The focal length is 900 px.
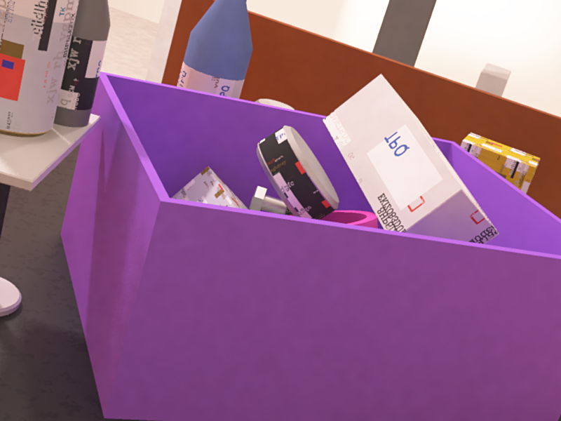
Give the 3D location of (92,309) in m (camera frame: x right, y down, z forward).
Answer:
(-0.149, 0.079, 0.715)

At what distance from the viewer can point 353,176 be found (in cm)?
96.3

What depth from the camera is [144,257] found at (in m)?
0.59

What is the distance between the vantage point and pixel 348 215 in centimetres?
79.8

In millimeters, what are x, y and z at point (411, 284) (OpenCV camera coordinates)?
(98, 55, 673)

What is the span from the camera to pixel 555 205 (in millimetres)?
1443

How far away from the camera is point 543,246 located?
0.82m

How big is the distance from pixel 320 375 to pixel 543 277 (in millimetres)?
195

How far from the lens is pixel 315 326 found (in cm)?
66.1

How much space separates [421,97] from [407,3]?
133.5 centimetres

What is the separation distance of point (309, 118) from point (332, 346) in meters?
0.31

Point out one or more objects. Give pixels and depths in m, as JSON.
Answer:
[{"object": "box", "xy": [404, 168], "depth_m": 0.773}]

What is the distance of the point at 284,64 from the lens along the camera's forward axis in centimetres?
151.0

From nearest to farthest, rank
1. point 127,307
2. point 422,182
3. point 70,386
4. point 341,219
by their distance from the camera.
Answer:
point 127,307, point 70,386, point 422,182, point 341,219

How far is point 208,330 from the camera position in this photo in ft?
2.08

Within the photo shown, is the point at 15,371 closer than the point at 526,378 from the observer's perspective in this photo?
Yes

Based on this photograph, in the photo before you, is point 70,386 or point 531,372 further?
point 531,372

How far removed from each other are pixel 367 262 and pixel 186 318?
0.14 m
